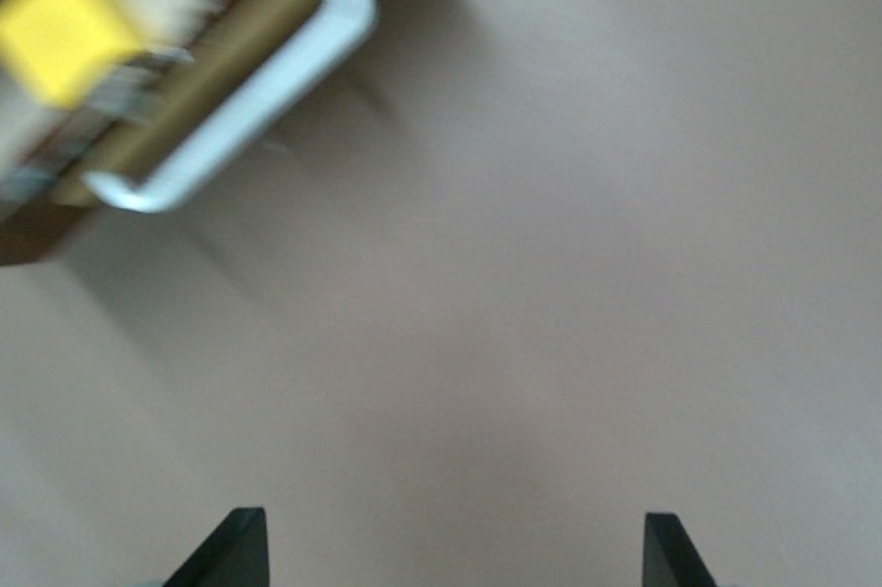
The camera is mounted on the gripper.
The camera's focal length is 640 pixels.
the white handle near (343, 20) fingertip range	10 inches
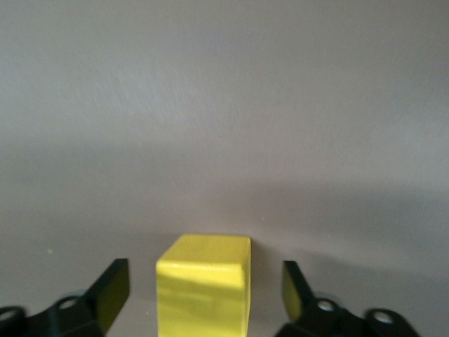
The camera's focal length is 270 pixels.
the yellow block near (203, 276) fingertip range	1 inch
